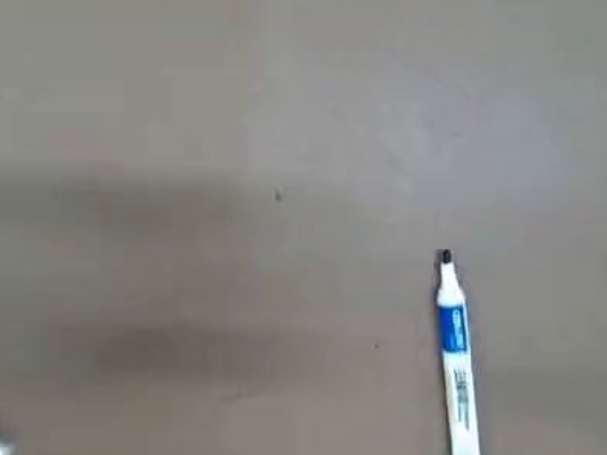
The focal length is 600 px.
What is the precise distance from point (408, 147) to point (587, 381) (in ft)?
0.571

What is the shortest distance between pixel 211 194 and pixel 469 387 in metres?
0.184

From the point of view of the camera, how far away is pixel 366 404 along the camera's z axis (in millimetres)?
350

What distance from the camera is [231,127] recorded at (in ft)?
1.096

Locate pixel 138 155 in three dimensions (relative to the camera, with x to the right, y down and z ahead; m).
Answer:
(-0.092, -0.040, 0.333)

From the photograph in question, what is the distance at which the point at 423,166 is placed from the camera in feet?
1.116

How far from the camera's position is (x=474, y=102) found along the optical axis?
1.110ft

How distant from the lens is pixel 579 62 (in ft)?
1.112

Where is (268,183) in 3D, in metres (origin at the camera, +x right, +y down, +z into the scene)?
(-0.020, -0.024, 0.338)

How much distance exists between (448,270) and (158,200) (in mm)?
167

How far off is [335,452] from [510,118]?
0.216 m

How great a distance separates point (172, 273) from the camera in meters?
0.339

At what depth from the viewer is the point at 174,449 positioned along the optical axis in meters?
0.346

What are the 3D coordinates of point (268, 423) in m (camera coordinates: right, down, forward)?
(-0.021, 0.117, 0.348)

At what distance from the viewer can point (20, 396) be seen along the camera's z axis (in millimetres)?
340

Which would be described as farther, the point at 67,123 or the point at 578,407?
the point at 578,407

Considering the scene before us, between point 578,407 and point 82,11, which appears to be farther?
point 578,407

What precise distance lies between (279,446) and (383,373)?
0.076m

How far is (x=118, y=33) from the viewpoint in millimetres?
328

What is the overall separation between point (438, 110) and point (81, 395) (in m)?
0.262
